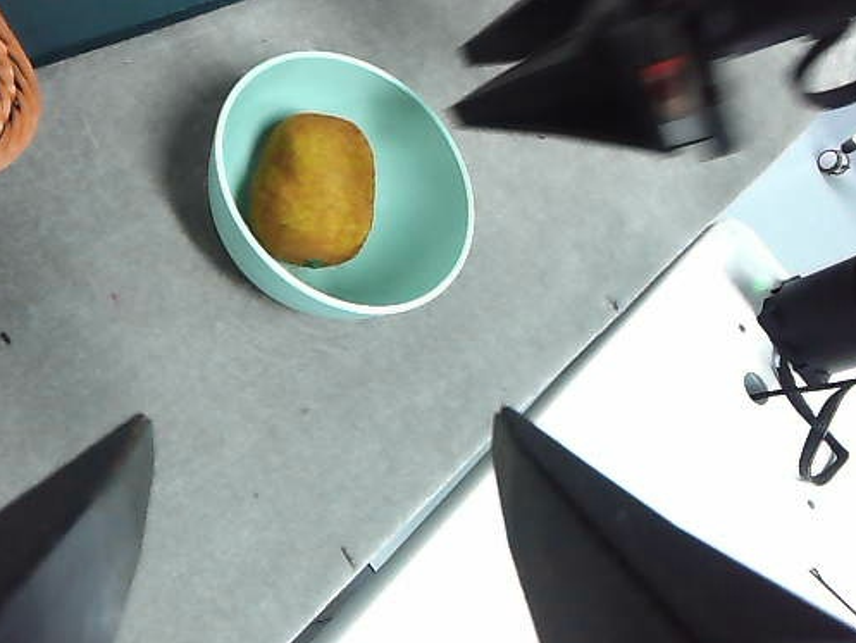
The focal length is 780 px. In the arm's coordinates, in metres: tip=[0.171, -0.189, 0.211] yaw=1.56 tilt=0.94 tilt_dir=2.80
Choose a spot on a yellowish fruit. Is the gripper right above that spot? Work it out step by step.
Yellowish fruit: pixel (310, 190)
Going straight down, the gripper lands at: (108, 576)
Error right in the image ≈ 0.054 m
Error up in the image ≈ 0.147 m
Image right, in the arm's axes = (cos(yaw), sin(yaw)) = (cos(1.56), sin(1.56)) = (0.011, 1.000)
Image up, in the arm's axes = (-sin(yaw), cos(yaw)) = (-1.000, 0.011)
Move = error right × image right + error up × image up = 0.054 × (0.011, 1.000) + 0.147 × (-1.000, 0.011) = (-0.146, 0.056) m
New position = tip + move = (0.171, -0.189) + (-0.146, 0.056) = (0.025, -0.133) m
Distance to move = √((-0.146)² + 0.056²) = 0.156 m
Lined up (within 0.02 m)? 0.156 ≥ 0.02, so no
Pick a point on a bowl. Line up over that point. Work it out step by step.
Bowl: pixel (421, 192)
Going straight down, the gripper lands at: (108, 576)
Error right in the image ≈ 0.117 m
Error up in the image ≈ 0.170 m
Image right, in the arm's axes = (cos(yaw), sin(yaw)) = (cos(1.56), sin(1.56)) = (0.011, 1.000)
Image up, in the arm's axes = (-sin(yaw), cos(yaw)) = (-1.000, 0.011)
Move = error right × image right + error up × image up = 0.117 × (0.011, 1.000) + 0.170 × (-1.000, 0.011) = (-0.169, 0.119) m
New position = tip + move = (0.171, -0.189) + (-0.169, 0.119) = (0.002, -0.070) m
Distance to move = √((-0.169)² + 0.119²) = 0.207 m
Lined up already (within 0.02 m)? 0.207 ≥ 0.02, so no
